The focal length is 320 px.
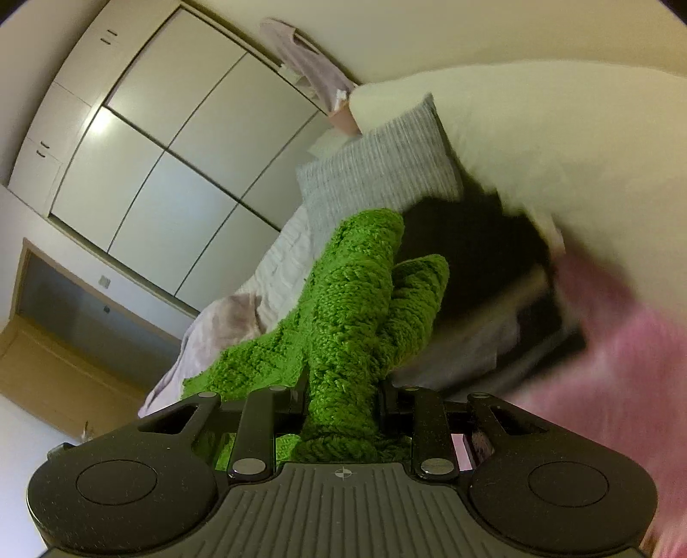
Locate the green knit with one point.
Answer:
(356,308)

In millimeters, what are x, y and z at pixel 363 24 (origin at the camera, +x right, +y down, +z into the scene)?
(89, -816, 715)

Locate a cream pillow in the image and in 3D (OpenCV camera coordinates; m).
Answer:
(558,141), at (0.302, -0.199, 0.312)

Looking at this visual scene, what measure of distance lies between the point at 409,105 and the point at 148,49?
6.424ft

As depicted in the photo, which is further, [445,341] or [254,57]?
[254,57]

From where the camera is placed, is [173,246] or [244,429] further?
[173,246]

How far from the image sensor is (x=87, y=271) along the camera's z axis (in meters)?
1.921

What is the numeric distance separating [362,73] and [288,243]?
2.634 ft

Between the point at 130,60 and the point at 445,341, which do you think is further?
the point at 130,60

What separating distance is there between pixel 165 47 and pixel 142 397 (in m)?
2.938

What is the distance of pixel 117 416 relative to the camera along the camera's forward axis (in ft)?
6.999

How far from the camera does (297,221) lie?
1.218 m

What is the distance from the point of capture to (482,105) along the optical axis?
1.448 feet

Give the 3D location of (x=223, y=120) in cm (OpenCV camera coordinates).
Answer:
(-72.7, -111.0, 177.9)

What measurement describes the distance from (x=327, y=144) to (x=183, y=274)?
144.6 cm

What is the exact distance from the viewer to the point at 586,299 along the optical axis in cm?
38.3

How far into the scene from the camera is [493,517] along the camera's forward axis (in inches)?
1.50

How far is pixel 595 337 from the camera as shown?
13.73 inches

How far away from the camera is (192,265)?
2163 millimetres
